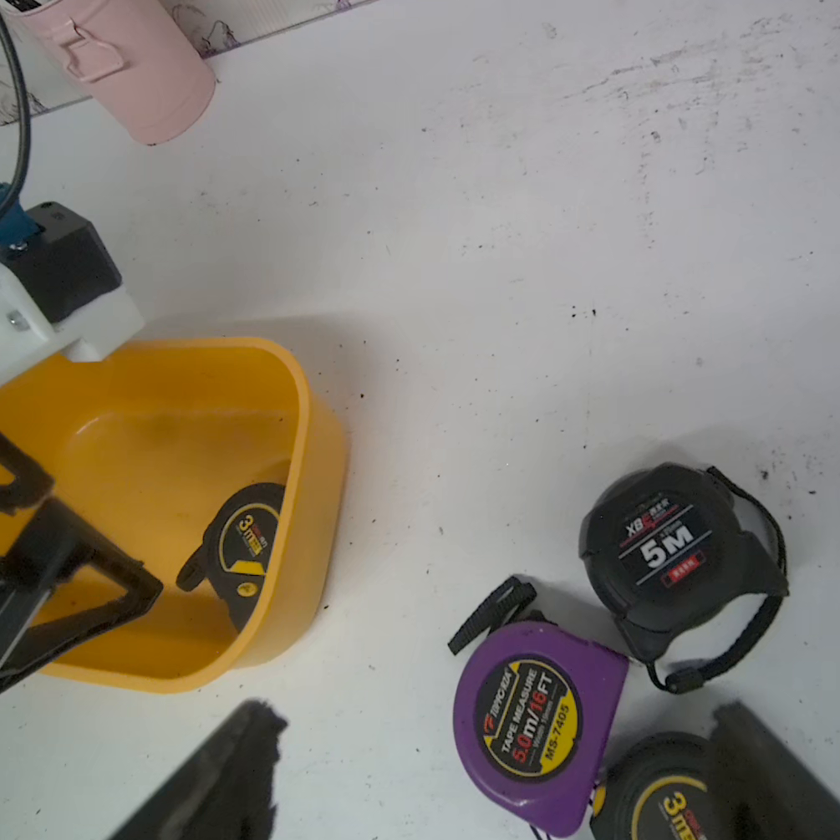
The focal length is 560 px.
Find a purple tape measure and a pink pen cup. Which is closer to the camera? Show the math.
Purple tape measure: at (538, 685), depth ≈ 23.8 cm
Pink pen cup: at (115, 42), depth ≈ 42.1 cm
Depths: 23.8 < 42.1
Closer to the camera: purple tape measure
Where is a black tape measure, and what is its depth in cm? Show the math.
Position in the image: (672, 557)
Endpoints: (636, 473), (744, 655)
Apparent size = √((744 − 636)² + (655 − 473)²) = 212 px
Real size ≈ 9.0 cm
Distance from the camera = focal length × real size / apparent size = 560 × 9.0 / 212 = 23.8 cm
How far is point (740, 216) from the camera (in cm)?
32.5
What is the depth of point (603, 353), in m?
0.317
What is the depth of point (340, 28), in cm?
48.4
